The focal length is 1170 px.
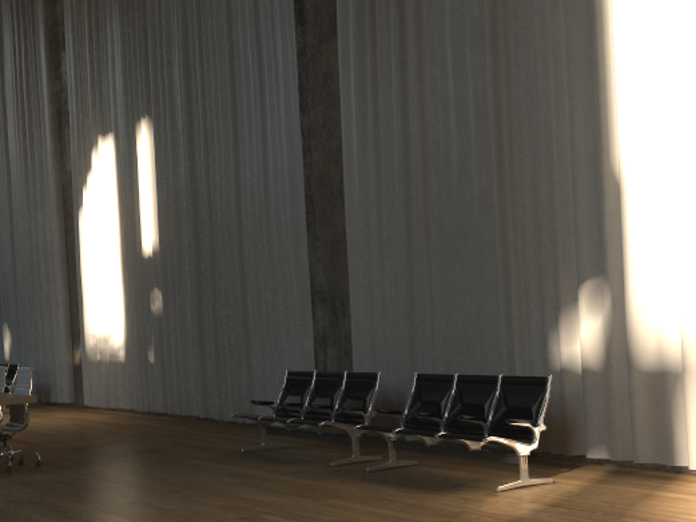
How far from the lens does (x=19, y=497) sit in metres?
9.85

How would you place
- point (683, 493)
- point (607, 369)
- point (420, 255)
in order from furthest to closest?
point (420, 255) > point (607, 369) > point (683, 493)

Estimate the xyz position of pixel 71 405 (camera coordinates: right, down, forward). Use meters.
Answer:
(-4.95, 2.60, 21.12)

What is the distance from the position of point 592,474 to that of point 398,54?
482 cm

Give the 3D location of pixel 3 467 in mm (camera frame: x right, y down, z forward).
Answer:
(-3535, 2131, 12080)

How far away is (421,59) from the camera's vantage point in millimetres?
11617

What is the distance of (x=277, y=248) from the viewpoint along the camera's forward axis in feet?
46.4

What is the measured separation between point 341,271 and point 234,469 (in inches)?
124

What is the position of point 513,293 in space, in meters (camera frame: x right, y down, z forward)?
(1.48, 0.29, 10.43)

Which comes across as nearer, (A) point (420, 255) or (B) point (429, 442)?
(B) point (429, 442)

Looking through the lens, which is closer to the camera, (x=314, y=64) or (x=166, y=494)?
(x=166, y=494)

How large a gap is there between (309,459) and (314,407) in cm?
51

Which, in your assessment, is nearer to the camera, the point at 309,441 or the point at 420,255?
the point at 420,255

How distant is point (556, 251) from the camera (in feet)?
32.6

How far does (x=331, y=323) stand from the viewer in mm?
13471

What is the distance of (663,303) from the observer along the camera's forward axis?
896 centimetres

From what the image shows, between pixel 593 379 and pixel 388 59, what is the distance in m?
4.27

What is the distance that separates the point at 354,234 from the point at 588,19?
397 cm

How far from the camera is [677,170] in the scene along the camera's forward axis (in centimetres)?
877

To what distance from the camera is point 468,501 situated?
834 cm

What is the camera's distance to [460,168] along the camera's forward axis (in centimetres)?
1110

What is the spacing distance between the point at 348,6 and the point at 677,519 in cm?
737

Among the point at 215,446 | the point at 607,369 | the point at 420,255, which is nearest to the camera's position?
the point at 607,369
